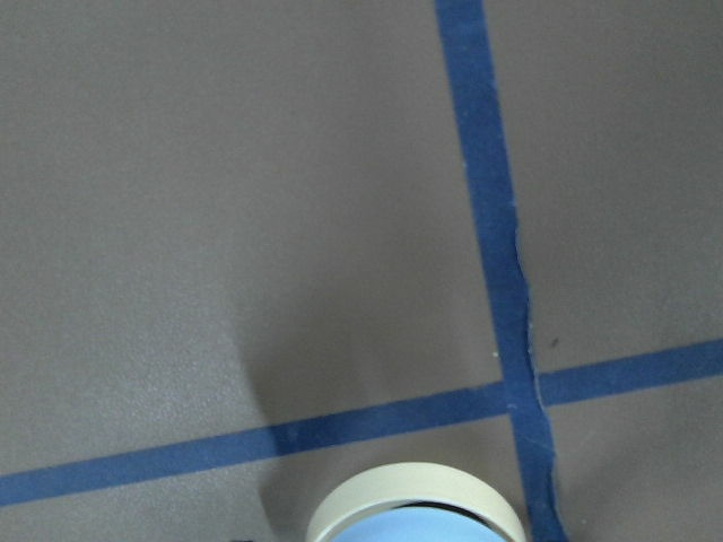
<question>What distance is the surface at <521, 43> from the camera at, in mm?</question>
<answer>126</answer>
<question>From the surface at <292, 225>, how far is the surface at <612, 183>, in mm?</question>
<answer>83</answer>
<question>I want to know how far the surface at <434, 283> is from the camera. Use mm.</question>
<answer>142</answer>
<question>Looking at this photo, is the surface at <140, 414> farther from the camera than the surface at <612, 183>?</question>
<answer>Yes.</answer>
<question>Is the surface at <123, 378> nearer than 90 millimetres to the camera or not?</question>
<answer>No.</answer>
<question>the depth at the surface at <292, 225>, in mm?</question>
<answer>139</answer>
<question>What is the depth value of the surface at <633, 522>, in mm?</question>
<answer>158</answer>
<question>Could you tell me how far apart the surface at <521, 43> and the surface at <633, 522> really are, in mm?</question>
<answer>141</answer>
